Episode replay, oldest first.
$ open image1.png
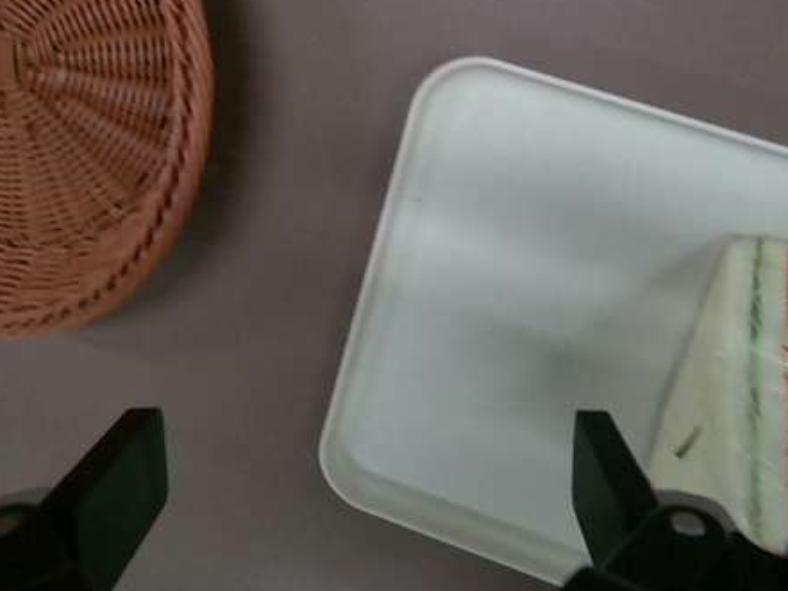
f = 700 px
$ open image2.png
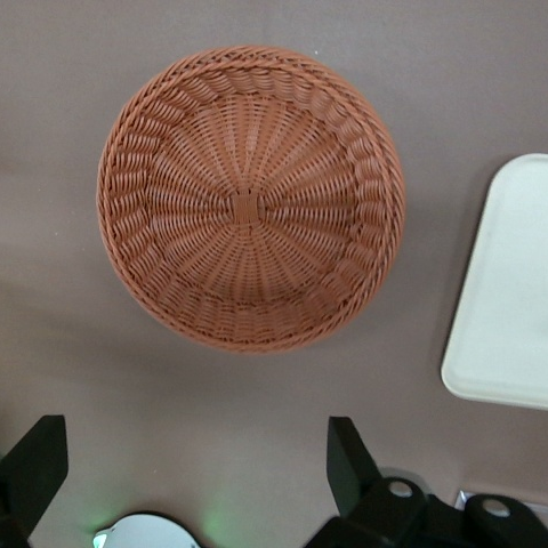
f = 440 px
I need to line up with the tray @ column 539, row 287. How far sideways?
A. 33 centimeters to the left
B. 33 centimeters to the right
B

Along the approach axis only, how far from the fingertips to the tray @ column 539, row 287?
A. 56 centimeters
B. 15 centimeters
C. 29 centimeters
C

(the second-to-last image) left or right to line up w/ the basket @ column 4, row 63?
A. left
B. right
A

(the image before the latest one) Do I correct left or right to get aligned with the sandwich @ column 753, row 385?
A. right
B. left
A

